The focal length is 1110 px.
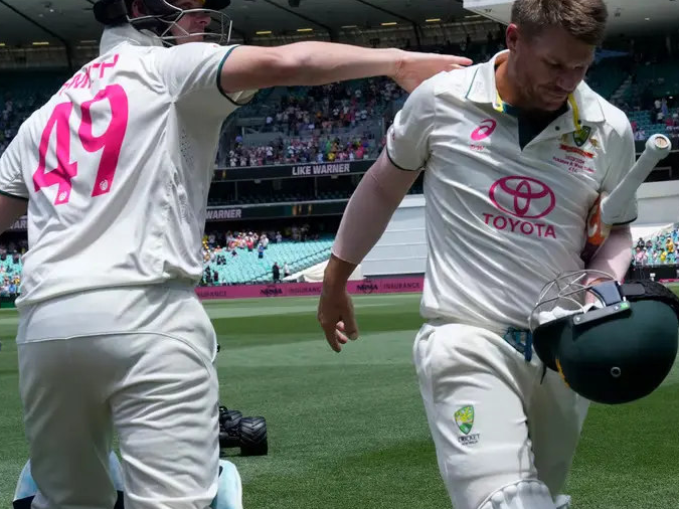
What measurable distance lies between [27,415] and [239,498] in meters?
0.72

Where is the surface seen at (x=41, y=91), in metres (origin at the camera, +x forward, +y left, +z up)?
(67.76, 18.01, 9.89)

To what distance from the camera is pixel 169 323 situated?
3.38m

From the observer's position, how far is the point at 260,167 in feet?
196

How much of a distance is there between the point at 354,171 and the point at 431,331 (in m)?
55.3

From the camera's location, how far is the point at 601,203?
3.74 meters

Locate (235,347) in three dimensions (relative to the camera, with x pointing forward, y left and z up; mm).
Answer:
(19822, 1843, -1656)

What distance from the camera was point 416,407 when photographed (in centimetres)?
1093

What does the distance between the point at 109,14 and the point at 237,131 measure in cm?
6115

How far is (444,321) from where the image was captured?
12.6ft

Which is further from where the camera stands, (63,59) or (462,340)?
(63,59)

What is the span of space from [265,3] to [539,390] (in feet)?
187

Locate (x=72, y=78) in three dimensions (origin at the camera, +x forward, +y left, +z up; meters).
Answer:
(3.91, 0.93, 0.61)

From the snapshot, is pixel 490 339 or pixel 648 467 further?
pixel 648 467

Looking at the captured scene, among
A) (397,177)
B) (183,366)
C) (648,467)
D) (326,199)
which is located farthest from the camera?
(326,199)

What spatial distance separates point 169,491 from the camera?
3.27 m

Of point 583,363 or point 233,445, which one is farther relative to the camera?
point 233,445

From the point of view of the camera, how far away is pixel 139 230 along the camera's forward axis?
11.3ft

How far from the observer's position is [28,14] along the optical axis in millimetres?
60649

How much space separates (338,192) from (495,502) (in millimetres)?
58652

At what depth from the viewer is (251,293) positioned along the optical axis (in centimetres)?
4920

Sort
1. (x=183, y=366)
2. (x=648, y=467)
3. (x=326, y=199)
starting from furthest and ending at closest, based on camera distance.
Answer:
(x=326, y=199)
(x=648, y=467)
(x=183, y=366)

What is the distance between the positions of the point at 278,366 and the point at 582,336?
41.7ft
